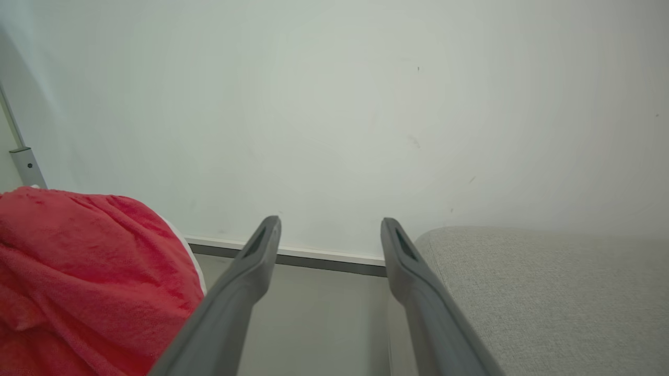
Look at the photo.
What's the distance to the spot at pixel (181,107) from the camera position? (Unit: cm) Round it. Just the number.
66
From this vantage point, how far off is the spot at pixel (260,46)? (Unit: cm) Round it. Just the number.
58
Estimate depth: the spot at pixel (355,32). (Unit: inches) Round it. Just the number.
21
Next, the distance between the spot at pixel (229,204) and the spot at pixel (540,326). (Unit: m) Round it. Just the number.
0.75
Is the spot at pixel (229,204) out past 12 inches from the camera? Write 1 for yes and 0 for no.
1
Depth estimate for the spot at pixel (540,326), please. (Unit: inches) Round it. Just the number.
10
